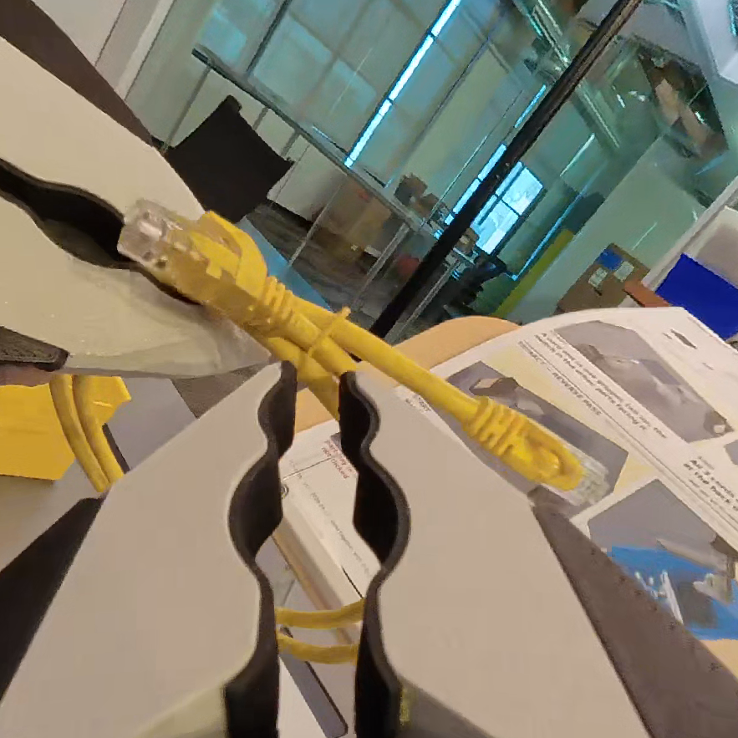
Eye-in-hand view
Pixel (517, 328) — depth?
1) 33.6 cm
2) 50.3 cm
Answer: 2
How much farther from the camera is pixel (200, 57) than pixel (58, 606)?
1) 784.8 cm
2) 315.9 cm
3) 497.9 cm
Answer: 3
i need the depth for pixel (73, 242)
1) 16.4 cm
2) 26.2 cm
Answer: 1
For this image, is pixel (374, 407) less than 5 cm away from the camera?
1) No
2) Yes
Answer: 1
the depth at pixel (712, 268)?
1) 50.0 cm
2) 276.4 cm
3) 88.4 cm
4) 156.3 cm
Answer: 4
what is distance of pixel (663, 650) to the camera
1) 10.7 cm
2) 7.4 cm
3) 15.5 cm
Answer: 2
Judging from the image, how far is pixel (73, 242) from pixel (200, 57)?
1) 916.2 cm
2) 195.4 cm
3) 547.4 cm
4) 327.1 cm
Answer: 3
